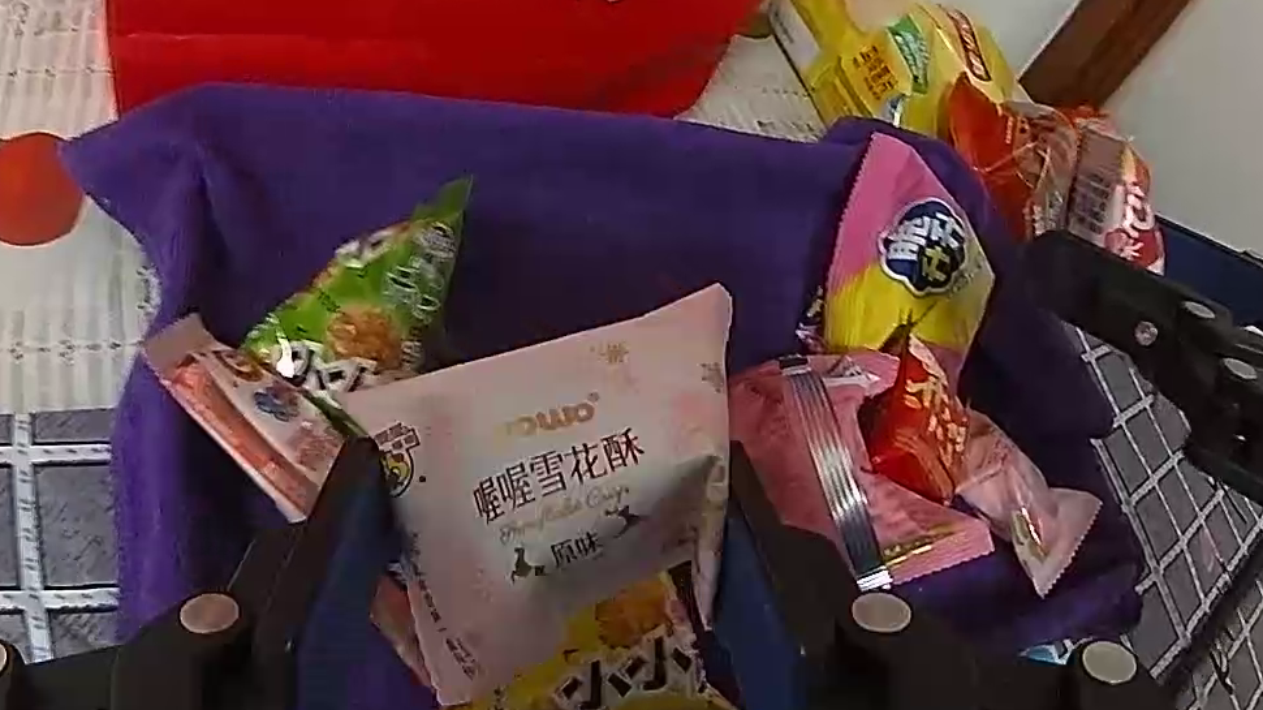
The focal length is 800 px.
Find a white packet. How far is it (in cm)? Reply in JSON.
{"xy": [559, 470], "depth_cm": 10.8}
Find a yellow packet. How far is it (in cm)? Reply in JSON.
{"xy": [624, 695], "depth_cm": 15.4}
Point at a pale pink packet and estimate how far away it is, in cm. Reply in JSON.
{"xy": [1044, 519], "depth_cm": 24.9}
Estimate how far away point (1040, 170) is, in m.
0.34
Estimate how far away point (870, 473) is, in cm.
19.3
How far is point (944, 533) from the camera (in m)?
0.19
